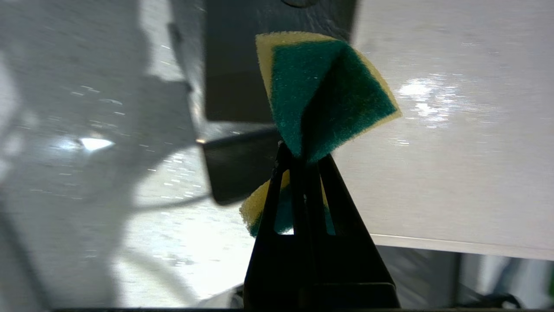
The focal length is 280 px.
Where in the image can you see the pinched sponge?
[320,86]

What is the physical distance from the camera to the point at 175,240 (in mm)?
276

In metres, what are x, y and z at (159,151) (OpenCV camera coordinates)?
(-0.102, -0.010, 0.250)

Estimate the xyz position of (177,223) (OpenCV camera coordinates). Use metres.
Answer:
(-0.093, 0.058, 0.273)

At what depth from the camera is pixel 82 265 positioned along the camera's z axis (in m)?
0.248

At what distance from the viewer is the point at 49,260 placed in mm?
237

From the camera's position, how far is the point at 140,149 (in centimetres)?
24.4

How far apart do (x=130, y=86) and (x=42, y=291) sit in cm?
18.9

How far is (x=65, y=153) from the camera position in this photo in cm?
22.3

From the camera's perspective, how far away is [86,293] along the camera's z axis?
254mm

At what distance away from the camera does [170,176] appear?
26.0cm

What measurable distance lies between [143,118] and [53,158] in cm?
7.3

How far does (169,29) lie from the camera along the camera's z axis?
231 millimetres

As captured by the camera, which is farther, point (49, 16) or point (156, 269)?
point (156, 269)

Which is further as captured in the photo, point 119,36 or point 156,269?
point 156,269

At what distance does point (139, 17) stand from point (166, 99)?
0.065m

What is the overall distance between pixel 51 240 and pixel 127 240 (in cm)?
5.6

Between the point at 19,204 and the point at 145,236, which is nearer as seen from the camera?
the point at 19,204
